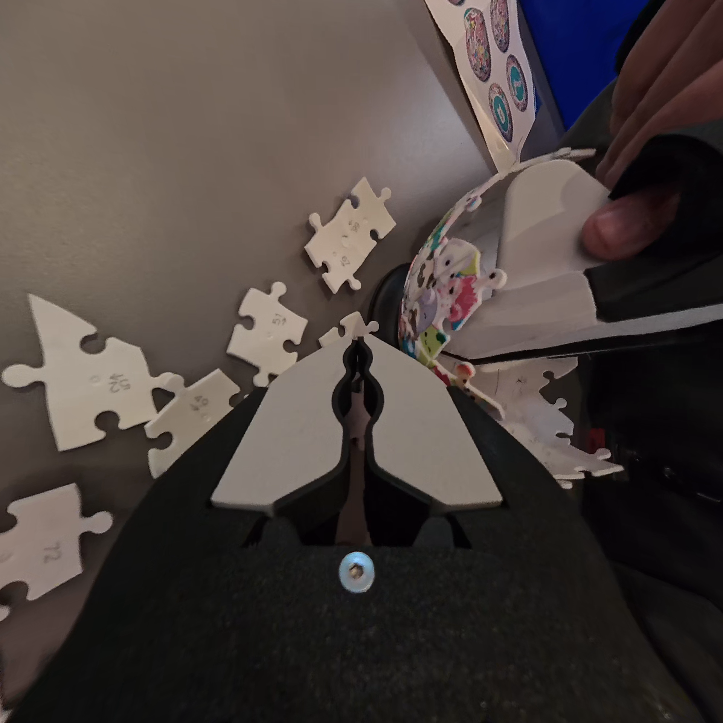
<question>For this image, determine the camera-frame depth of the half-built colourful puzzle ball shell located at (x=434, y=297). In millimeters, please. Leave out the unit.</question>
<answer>106</answer>
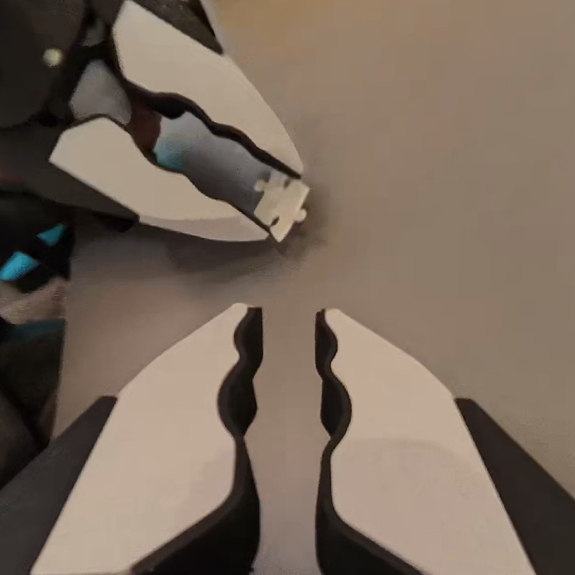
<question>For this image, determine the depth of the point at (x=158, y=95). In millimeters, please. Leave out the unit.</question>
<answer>206</answer>
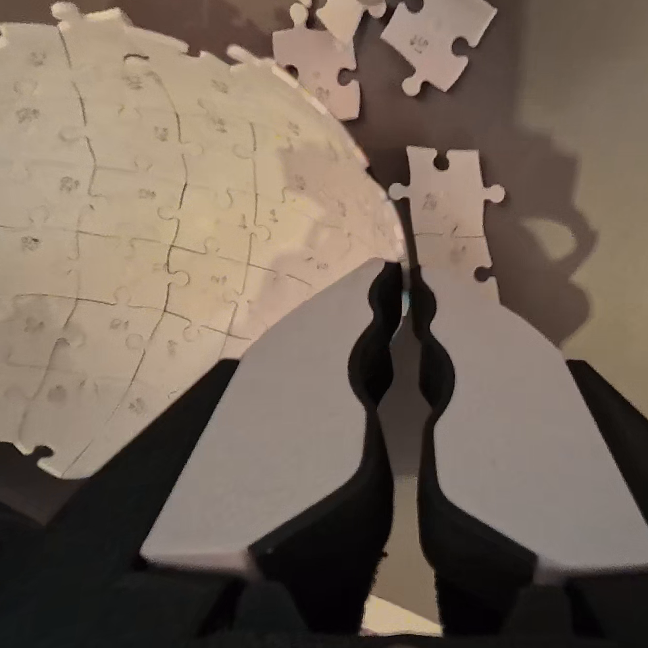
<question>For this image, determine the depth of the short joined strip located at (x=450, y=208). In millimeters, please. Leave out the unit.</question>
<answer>174</answer>
